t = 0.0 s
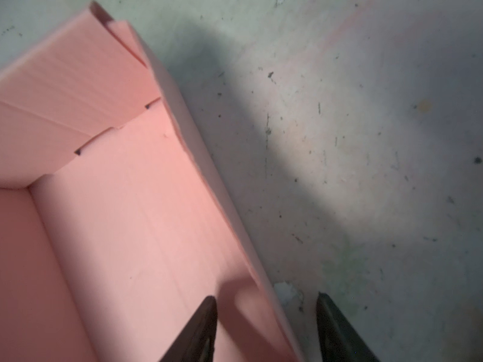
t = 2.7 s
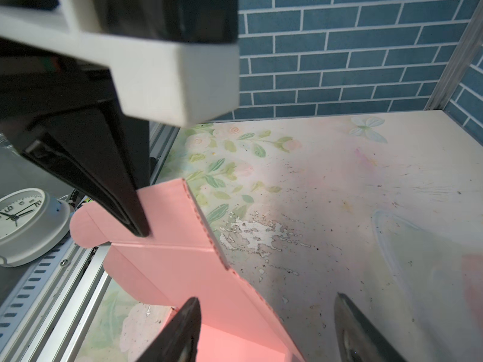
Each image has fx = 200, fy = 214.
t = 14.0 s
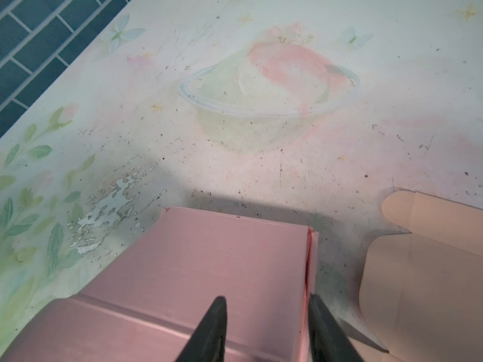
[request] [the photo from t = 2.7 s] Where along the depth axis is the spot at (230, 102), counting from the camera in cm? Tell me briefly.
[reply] Maybe 7.2 centimeters.
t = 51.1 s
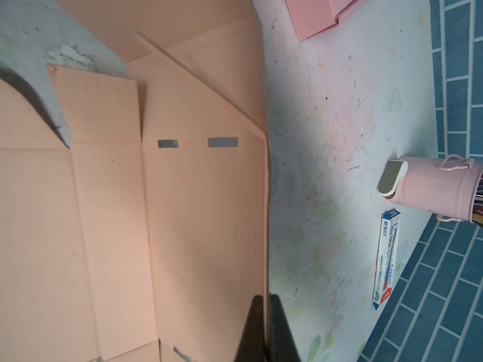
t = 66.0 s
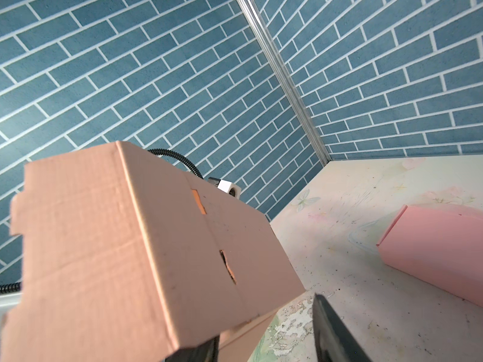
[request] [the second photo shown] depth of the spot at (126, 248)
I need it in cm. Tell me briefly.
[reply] Estimated at 18.7 centimeters.
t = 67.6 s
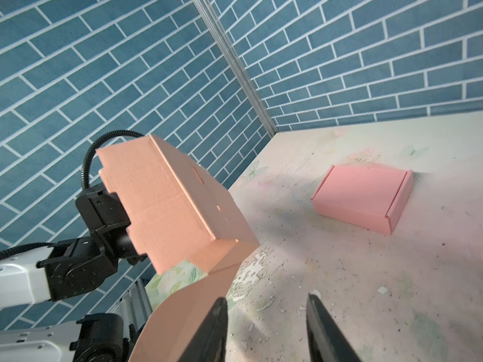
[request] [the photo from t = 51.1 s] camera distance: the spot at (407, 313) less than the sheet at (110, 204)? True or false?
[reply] False
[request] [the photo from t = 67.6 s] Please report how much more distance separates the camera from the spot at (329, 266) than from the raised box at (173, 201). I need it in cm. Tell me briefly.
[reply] 18.2 centimeters farther.
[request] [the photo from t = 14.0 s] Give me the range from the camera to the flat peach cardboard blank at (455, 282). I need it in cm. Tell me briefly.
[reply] Approximately 15.7 centimeters.
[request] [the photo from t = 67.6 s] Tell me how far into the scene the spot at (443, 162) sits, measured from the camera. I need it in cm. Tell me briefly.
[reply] About 34.1 centimeters.
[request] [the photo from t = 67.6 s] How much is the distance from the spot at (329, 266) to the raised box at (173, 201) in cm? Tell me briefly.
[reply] The distance is about 30.2 centimeters.
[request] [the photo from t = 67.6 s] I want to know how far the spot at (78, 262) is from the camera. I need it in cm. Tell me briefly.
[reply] The camera is 31.5 centimeters from the spot at (78, 262).
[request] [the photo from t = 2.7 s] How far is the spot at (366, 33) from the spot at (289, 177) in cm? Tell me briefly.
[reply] About 38.2 centimeters.
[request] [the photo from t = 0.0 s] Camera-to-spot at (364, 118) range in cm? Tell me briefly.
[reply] Around 9.4 centimeters.
